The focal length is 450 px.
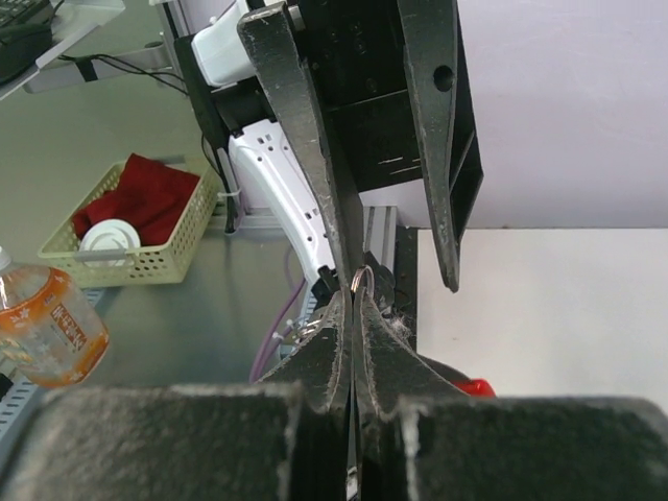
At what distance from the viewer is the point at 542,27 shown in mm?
591

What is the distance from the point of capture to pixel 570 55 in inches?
23.89

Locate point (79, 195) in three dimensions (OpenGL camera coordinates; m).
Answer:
(-0.588, 0.127, -1.069)

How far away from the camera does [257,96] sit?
1.744 ft

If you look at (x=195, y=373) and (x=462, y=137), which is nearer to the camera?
(x=462, y=137)

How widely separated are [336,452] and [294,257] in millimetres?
702

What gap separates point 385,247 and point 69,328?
0.455 metres

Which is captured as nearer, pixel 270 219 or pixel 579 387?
pixel 579 387

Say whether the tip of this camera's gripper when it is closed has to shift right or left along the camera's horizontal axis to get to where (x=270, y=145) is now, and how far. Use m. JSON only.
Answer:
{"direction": "left", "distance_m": 0.078}

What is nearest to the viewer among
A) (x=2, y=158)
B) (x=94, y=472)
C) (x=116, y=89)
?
(x=94, y=472)

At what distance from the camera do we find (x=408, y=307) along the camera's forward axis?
2.104 ft

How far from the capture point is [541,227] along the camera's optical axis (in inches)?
31.45

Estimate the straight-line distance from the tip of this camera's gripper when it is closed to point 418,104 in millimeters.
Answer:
78

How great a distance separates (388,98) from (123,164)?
2.785ft

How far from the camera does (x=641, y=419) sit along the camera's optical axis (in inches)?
1.23

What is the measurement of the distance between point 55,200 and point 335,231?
44.53 inches

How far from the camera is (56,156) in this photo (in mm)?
1070

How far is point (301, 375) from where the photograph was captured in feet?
0.268

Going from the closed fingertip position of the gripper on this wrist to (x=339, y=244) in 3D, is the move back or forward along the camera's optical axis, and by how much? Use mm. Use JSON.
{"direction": "forward", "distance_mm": 25}

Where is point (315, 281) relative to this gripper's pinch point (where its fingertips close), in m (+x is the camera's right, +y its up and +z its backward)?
(-0.026, -0.017, -0.348)

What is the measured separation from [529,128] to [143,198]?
0.672 metres

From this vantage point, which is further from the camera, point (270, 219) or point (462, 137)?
point (270, 219)

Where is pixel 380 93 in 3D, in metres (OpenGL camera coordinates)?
(0.021, 0.070, -0.199)

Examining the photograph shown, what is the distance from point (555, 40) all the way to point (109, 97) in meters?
0.859

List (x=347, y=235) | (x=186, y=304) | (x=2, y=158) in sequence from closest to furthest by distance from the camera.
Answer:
(x=347, y=235) < (x=186, y=304) < (x=2, y=158)

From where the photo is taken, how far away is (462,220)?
0.200 meters

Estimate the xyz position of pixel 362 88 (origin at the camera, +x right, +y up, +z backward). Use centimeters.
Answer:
(1.3, 7.1, -19.8)
